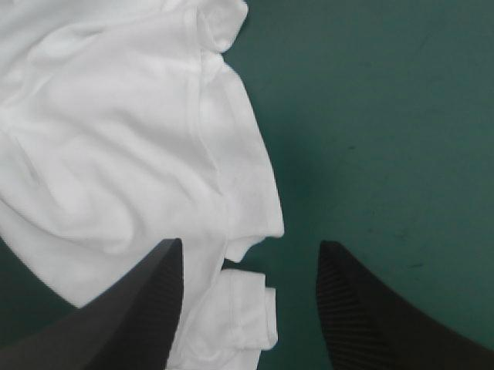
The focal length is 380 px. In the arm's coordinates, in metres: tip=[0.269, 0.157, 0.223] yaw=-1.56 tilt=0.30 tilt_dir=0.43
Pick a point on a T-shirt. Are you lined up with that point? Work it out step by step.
T-shirt: at (116, 131)
Going straight down, the gripper lands at: (272, 198)
Offset right in the picture: about -0.107 m
Offset up in the picture: about 0.042 m
Picture right, in the arm's axes = (cos(yaw), sin(yaw)) = (cos(-1.56), sin(-1.56)) = (0.011, -1.000)
Picture up, in the arm's axes = (-sin(yaw), cos(yaw)) = (1.000, 0.011)
Move = offset right * picture right + offset up * picture up = -0.107 * (0.011, -1.000) + 0.042 * (1.000, 0.011) = (0.041, 0.107) m
Target = tip + move = (0.269, 0.157) + (0.041, 0.107) = (0.310, 0.264) m
Length of the move = sqrt(0.041^2 + 0.107^2) = 0.115 m
Lined up (within 0.02 m)? 0.115 >= 0.02, so no
